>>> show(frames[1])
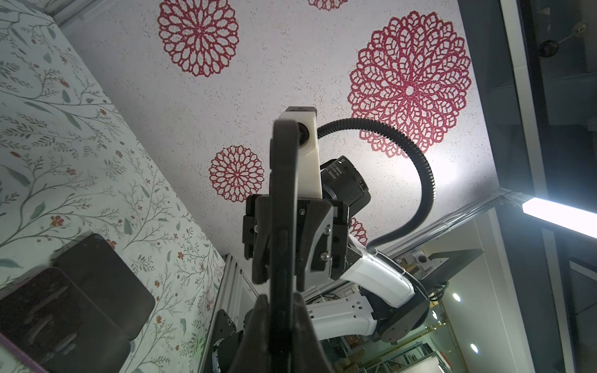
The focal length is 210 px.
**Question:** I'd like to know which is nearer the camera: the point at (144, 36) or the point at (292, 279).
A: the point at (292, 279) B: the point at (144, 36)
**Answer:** A: the point at (292, 279)

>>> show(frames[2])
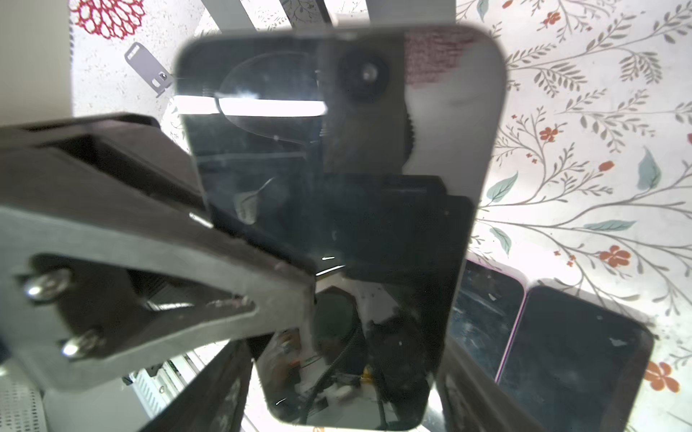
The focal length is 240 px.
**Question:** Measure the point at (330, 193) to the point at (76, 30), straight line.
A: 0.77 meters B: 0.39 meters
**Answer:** A: 0.77 meters

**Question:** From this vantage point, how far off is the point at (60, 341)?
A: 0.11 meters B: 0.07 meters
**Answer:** B: 0.07 meters

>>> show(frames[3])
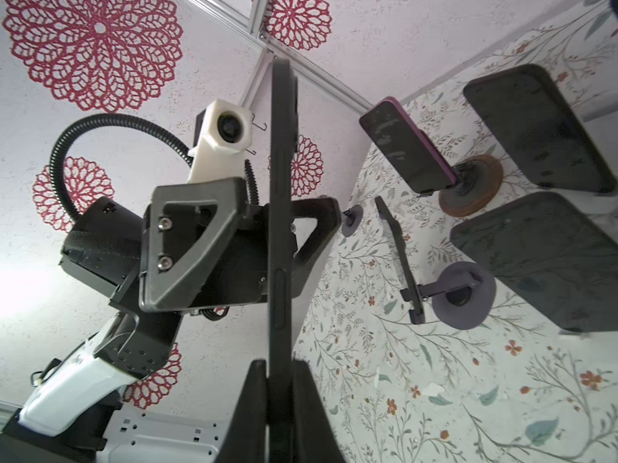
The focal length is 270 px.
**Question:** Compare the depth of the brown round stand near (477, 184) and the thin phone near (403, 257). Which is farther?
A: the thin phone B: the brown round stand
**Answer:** B: the brown round stand

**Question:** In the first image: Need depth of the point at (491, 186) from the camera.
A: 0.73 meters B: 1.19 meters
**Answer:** A: 0.73 meters

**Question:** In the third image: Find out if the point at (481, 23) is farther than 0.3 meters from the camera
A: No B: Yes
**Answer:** B: Yes

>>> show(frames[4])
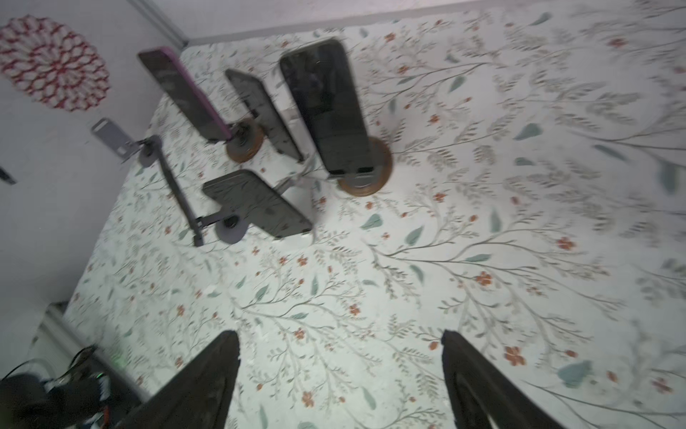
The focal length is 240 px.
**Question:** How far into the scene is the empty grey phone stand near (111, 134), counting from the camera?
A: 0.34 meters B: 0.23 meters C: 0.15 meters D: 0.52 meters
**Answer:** D: 0.52 meters

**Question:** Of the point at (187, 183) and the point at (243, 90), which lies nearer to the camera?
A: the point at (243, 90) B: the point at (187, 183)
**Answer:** A: the point at (243, 90)

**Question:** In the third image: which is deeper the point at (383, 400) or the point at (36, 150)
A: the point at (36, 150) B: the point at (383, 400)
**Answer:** A: the point at (36, 150)

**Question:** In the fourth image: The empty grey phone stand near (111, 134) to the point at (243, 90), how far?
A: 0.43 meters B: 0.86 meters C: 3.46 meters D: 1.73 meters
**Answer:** A: 0.43 meters

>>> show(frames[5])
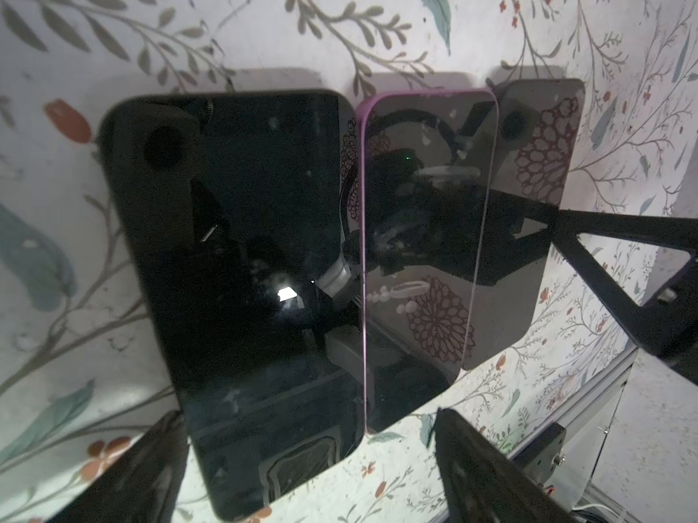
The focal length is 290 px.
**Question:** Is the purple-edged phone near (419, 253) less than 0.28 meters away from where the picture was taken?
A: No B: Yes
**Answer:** B: Yes

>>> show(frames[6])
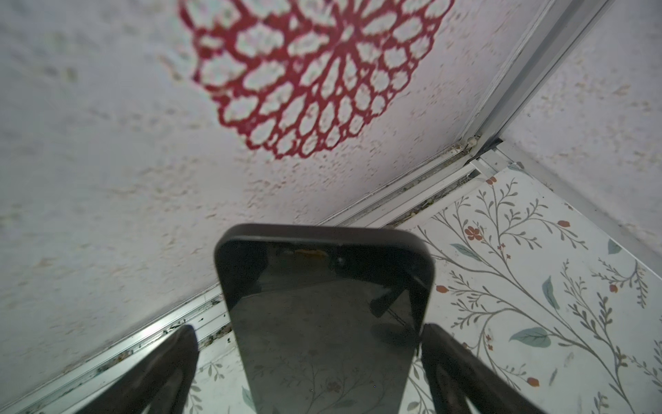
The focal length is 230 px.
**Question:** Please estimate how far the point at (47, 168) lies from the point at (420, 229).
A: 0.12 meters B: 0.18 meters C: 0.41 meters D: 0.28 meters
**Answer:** D: 0.28 meters

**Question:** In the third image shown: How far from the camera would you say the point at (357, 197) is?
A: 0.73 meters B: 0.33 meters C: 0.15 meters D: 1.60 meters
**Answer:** A: 0.73 meters

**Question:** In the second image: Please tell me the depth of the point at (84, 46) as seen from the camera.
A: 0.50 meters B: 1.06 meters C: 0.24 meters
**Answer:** A: 0.50 meters

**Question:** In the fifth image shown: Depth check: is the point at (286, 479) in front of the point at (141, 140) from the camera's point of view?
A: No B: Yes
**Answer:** A: No

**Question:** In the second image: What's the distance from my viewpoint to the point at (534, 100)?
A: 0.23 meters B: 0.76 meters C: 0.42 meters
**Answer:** A: 0.23 meters

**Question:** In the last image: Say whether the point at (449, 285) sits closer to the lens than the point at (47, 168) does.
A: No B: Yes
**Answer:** A: No

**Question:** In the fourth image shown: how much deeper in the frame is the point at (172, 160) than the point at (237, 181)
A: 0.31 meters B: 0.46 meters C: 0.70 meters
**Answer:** A: 0.31 meters

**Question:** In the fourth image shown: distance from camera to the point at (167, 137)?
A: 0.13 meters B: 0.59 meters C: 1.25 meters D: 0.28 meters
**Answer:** B: 0.59 meters

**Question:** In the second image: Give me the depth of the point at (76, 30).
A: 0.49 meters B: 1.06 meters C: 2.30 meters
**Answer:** A: 0.49 meters

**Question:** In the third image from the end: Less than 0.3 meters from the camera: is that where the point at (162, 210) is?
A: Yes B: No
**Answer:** B: No

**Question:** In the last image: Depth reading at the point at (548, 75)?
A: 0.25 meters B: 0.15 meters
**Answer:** A: 0.25 meters

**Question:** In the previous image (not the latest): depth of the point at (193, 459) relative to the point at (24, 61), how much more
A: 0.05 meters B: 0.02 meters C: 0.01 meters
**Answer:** A: 0.05 meters

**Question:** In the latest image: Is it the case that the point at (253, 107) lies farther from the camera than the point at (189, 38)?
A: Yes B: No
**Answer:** A: Yes

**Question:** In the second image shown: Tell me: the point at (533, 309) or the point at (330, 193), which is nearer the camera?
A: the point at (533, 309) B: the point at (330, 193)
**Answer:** B: the point at (330, 193)

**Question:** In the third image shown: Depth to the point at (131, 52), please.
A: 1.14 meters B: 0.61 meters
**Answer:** B: 0.61 meters

